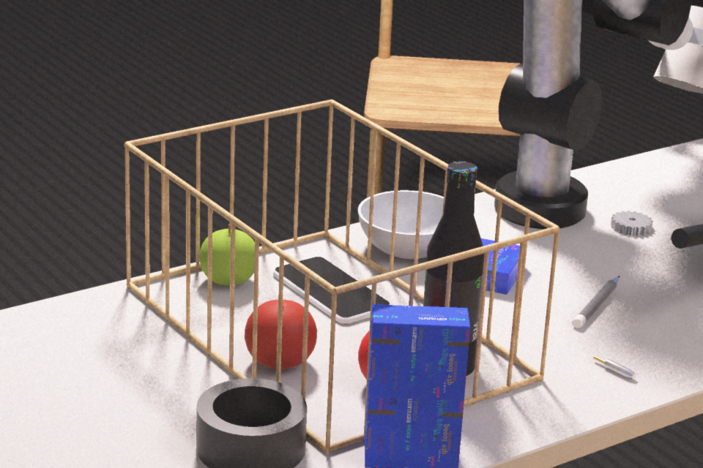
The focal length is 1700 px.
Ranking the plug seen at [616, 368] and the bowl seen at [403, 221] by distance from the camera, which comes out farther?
The more distant is the bowl.
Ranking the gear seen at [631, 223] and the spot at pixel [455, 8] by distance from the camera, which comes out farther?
The more distant is the spot at pixel [455, 8].
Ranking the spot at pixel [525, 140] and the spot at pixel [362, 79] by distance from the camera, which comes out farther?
The more distant is the spot at pixel [362, 79].
